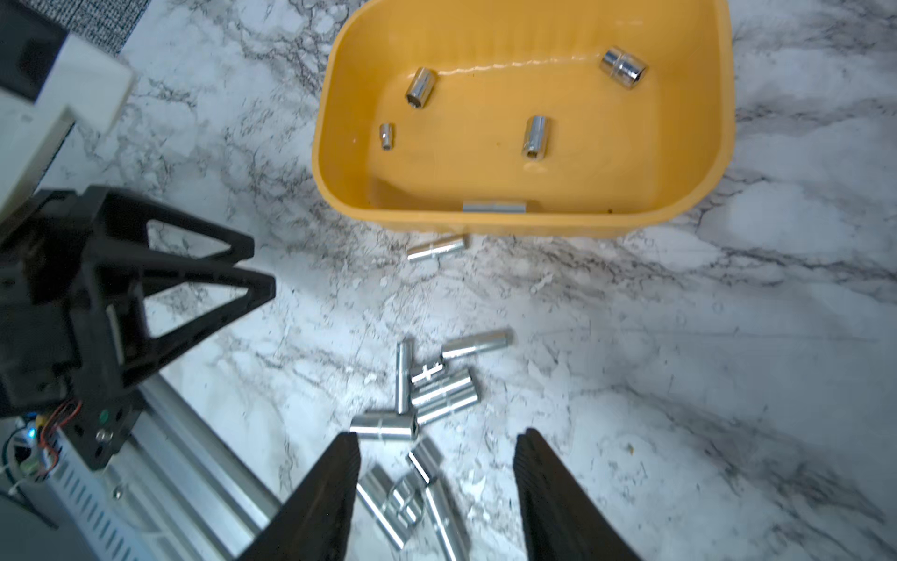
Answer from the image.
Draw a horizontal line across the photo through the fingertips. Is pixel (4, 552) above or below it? Below
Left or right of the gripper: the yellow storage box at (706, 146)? Right
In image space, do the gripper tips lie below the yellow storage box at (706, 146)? Yes
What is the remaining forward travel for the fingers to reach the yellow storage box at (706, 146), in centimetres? 11.3 cm
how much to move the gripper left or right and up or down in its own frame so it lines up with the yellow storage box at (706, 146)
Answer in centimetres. 13.9 cm right, 7.0 cm up
